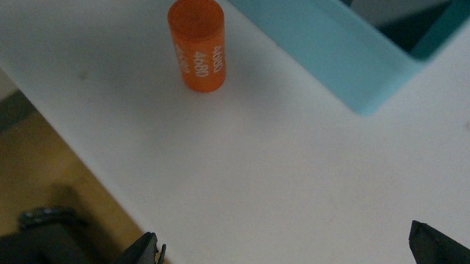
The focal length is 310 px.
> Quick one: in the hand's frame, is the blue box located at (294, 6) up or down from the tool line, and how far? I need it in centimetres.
5.3cm up
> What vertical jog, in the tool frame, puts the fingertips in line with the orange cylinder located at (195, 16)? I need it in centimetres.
4.7cm up
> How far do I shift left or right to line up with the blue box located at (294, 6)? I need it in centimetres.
3.3cm right
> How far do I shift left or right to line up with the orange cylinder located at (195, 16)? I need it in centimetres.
4.9cm left
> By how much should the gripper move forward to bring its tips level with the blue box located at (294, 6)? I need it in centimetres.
approx. 23.0cm
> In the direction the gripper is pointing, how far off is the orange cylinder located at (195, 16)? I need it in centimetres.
approx. 20.2cm
